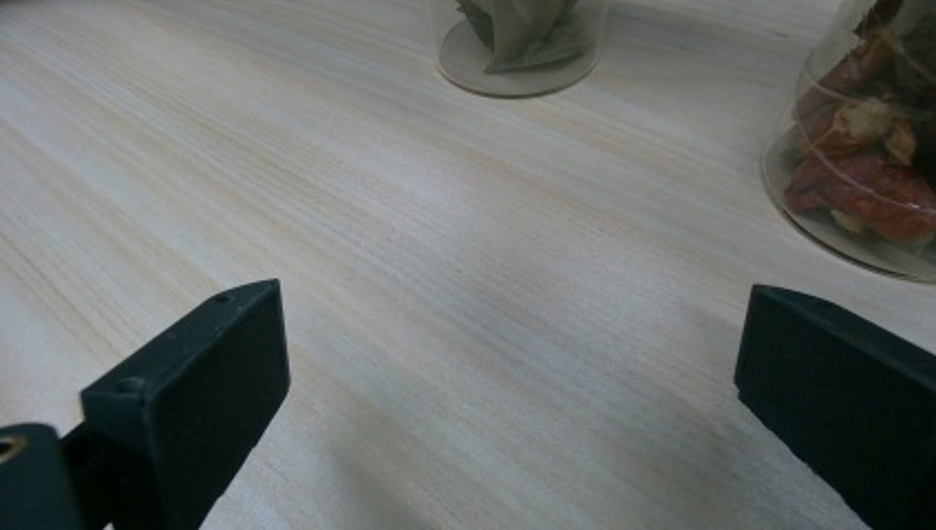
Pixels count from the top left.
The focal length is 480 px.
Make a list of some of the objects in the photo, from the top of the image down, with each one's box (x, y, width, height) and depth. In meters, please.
clear jar with dried flowers: [762, 0, 174, 280]; 0.110 m
clear jar with dried flowers: [426, 0, 183, 97]; 0.162 m

